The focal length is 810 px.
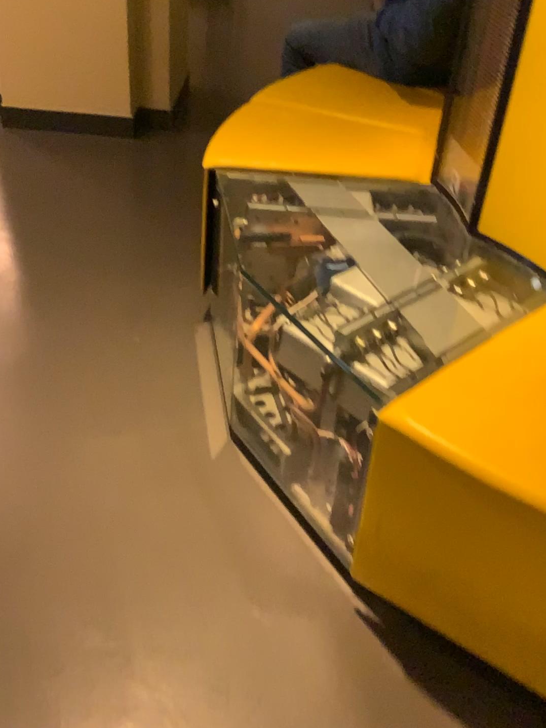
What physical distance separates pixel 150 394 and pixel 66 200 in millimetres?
1136

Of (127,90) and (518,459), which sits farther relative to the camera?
(127,90)

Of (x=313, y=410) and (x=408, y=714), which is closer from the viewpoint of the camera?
(x=408, y=714)

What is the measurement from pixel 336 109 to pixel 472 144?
664 millimetres

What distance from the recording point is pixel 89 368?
85.1 inches

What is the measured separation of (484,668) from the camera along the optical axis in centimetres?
150

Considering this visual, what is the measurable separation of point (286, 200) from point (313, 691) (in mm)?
1120

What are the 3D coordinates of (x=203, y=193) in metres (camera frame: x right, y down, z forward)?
(-0.19, -0.47, 2.21)

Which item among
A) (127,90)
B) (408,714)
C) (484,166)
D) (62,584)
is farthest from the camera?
(127,90)

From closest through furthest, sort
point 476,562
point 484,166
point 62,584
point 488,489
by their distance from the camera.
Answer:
1. point 488,489
2. point 476,562
3. point 62,584
4. point 484,166

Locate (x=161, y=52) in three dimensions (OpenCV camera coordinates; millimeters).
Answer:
(-454, -1267, 3237)

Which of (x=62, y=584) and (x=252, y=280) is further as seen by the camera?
(x=252, y=280)

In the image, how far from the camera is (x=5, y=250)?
8.59 ft

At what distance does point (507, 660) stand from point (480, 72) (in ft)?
4.07

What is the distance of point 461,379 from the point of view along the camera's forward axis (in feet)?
4.65

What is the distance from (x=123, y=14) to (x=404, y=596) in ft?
8.27

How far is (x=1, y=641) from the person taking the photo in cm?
151

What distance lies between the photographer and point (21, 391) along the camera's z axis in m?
2.07

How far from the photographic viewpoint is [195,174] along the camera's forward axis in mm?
3174

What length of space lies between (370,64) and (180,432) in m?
1.43

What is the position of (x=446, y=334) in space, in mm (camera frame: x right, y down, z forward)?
(342, -59, 1604)

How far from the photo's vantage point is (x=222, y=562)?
1.69 meters

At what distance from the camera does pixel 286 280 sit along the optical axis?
6.04ft
